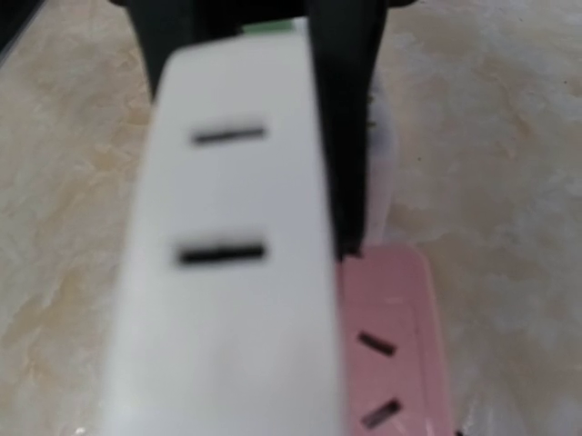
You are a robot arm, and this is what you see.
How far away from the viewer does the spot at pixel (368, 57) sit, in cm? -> around 6.4 cm
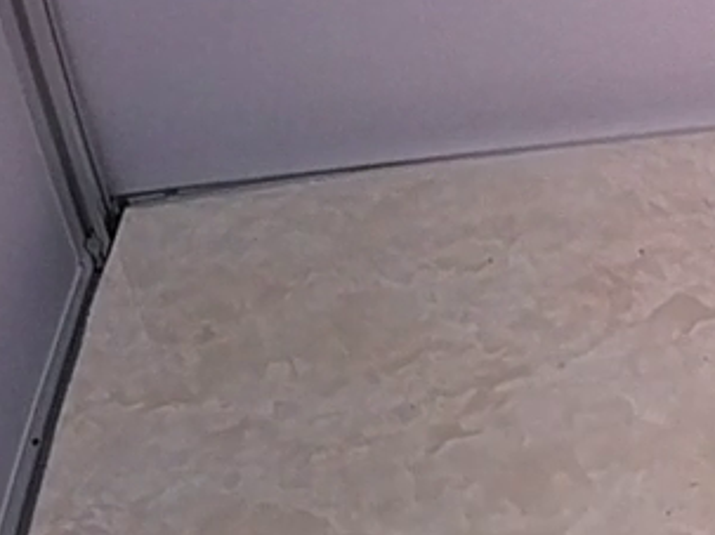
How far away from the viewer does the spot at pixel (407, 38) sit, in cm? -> around 57.0 cm
